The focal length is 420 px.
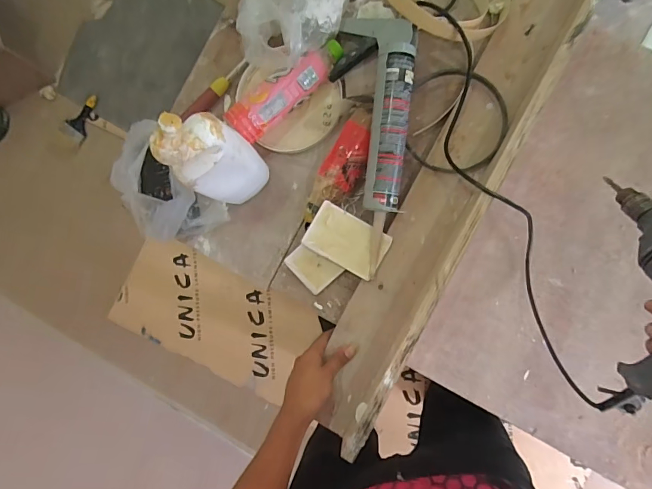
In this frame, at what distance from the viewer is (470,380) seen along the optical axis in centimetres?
64.3

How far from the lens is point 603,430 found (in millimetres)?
625

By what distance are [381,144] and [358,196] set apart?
104 millimetres

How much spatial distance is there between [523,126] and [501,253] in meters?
0.190

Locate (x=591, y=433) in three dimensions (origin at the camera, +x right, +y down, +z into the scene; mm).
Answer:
(400, 285, 629)

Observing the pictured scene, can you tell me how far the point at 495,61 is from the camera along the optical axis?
646 millimetres

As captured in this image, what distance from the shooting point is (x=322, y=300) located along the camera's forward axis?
0.678m

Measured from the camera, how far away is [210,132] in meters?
0.488

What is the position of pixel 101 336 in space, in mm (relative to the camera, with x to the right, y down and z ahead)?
(-872, 356, 1619)

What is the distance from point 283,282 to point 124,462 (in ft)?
1.803

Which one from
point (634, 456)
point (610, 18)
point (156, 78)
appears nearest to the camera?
point (634, 456)

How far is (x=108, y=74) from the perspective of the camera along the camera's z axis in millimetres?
1575

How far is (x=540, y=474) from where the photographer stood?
1321mm

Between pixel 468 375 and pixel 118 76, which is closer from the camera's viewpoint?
pixel 468 375

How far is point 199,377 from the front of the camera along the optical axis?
1468mm

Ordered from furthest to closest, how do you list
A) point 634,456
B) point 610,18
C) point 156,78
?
point 156,78, point 610,18, point 634,456

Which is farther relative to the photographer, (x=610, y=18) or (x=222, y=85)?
(x=610, y=18)

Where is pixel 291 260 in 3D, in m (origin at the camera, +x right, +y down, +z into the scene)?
(-0.056, 0.026, 0.671)

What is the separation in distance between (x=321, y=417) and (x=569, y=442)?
1.235 feet

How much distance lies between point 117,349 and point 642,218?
5.356 feet

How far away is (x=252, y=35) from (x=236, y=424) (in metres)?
1.293

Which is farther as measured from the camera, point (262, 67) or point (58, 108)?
point (58, 108)

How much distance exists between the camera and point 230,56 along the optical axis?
0.728 meters
